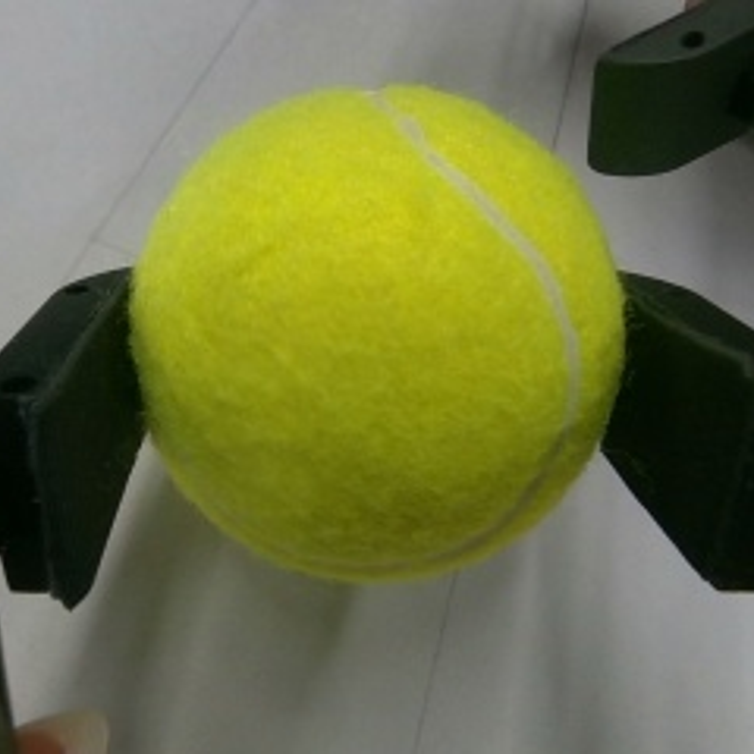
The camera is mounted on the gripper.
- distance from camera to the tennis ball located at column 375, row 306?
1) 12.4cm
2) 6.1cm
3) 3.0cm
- 2)
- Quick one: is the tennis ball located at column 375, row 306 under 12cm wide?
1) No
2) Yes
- 2)
